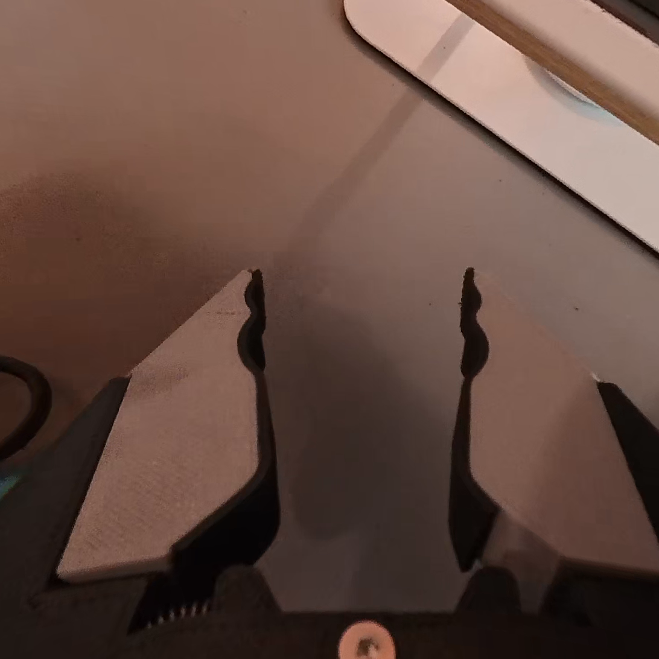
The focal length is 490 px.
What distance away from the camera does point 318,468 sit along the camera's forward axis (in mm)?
160

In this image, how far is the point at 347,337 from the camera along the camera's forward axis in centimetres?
17.5

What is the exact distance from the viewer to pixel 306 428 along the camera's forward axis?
16.3 cm

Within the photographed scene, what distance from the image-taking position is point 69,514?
0.234 feet

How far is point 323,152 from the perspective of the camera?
7.83 inches

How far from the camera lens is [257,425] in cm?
8.3

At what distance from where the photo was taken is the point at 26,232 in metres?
0.179

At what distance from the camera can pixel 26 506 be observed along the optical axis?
0.238ft

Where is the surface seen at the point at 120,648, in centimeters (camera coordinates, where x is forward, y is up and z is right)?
(5.3, -3.3, -2.1)

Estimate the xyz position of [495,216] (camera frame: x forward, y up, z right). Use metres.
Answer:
(0.195, 0.047, 0.070)

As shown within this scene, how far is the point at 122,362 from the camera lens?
16.6 centimetres
